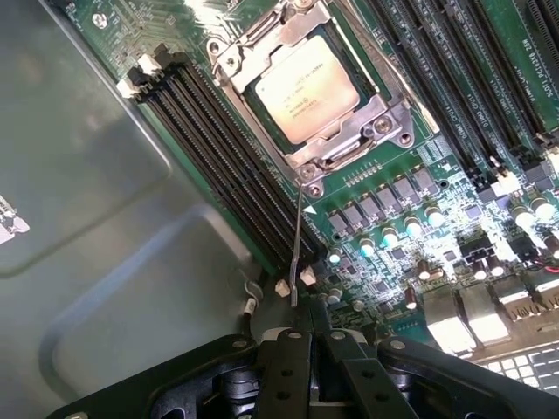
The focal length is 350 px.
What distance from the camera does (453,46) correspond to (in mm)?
149

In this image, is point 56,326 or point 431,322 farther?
point 431,322

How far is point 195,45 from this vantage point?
0.595 ft

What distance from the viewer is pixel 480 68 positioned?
0.492ft

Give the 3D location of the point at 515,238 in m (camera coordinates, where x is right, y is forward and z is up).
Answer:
(0.126, 0.181, -0.013)

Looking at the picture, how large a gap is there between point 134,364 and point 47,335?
36 millimetres

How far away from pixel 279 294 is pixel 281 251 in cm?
3.4

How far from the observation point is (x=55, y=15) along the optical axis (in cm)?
18.8

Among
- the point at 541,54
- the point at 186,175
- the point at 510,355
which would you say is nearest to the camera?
the point at 541,54

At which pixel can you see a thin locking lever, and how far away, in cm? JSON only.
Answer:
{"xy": [293, 271], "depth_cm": 20.8}

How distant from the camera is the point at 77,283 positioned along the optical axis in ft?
0.440

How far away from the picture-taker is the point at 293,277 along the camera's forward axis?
208 mm

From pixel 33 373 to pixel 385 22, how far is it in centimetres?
19.2

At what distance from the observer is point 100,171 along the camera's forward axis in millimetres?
167

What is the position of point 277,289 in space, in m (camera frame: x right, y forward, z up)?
(-0.001, 0.216, -0.048)

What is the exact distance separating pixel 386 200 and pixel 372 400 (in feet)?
0.411

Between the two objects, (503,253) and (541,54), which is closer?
(541,54)

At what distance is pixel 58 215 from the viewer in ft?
0.460

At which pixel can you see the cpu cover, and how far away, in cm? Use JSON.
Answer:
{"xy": [354, 131], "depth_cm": 17.1}
